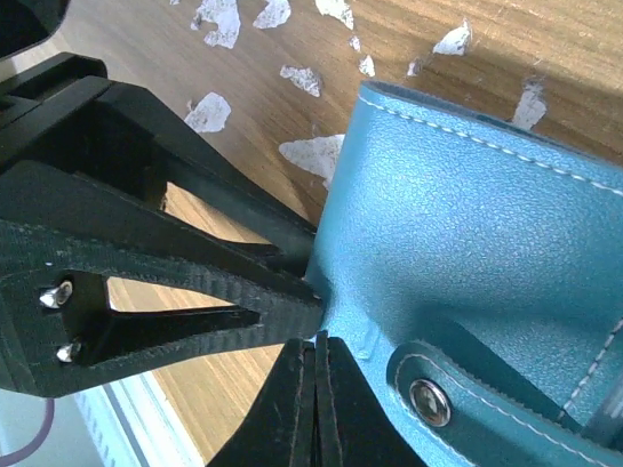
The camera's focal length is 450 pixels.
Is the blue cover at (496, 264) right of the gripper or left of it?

right

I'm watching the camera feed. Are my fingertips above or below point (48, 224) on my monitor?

below

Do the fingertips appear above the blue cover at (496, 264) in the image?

no

